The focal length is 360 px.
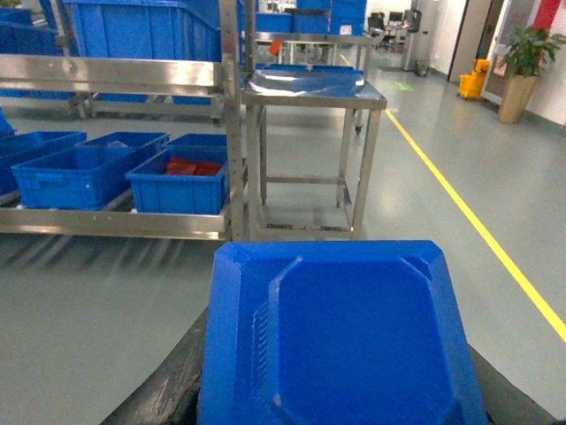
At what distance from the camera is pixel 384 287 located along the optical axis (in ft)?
0.217

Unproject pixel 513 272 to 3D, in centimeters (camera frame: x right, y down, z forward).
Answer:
(110.4, 25.1, 176.8)

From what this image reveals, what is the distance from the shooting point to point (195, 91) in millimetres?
1126

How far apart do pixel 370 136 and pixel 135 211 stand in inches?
38.74

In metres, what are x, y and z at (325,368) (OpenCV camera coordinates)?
(0.006, 0.026, 0.063)

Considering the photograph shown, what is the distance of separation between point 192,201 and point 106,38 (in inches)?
23.42

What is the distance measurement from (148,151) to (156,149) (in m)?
0.116

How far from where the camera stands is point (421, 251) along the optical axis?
0.070m

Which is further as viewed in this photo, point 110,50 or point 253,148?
point 253,148

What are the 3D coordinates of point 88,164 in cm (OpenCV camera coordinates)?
(-98.7, -28.1, 174.3)

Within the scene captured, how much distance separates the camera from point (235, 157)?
54.74 inches

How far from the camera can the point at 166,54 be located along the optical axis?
108.7 centimetres

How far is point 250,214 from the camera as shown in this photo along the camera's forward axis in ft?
5.310

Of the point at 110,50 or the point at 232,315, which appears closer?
the point at 232,315

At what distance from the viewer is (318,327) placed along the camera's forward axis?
0.064 metres

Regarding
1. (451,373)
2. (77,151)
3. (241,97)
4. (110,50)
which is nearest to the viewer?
(451,373)

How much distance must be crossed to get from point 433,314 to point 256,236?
163.0cm

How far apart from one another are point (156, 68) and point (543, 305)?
1.796 metres

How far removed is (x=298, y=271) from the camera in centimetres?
6.5

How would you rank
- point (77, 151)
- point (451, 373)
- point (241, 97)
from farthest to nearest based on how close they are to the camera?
point (77, 151)
point (241, 97)
point (451, 373)

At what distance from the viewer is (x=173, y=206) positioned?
1.397 m

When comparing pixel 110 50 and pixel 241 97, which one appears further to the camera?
pixel 241 97
